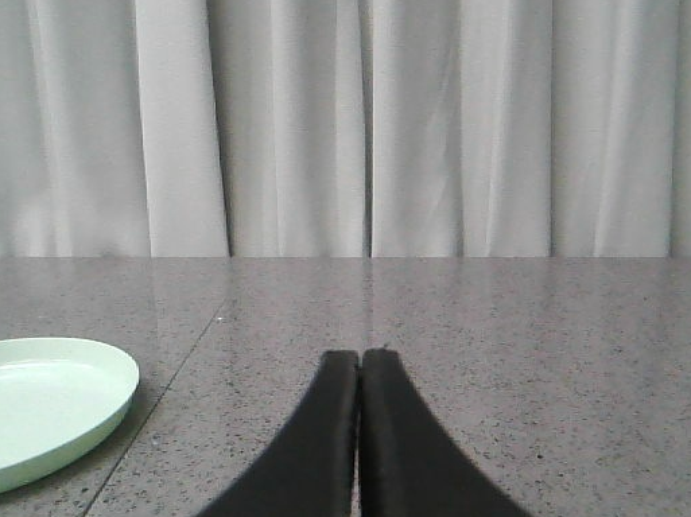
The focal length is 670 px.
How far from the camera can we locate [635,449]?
14.91 inches

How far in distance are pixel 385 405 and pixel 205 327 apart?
1.657 feet

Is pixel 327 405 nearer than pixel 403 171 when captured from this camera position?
Yes

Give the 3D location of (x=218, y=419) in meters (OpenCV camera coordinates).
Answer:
(-0.079, 0.100, 0.423)

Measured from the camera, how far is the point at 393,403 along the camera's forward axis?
0.313ft

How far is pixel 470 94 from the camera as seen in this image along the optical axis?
751 mm

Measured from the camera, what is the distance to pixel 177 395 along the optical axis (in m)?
0.459

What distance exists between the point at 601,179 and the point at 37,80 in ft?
2.174

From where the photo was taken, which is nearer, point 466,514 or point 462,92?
point 466,514

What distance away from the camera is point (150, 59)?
29.06 inches

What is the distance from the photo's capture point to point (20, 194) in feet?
2.648

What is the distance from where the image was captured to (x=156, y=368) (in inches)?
19.75

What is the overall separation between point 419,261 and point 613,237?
0.229 metres

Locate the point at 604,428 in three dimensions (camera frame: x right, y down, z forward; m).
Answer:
(0.154, 0.101, 0.399)

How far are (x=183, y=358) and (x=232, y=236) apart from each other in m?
0.298

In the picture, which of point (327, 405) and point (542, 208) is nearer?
point (327, 405)

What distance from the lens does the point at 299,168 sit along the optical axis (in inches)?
29.85

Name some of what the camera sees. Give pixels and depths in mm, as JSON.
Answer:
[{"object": "plate", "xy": [19, 415], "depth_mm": 428}]
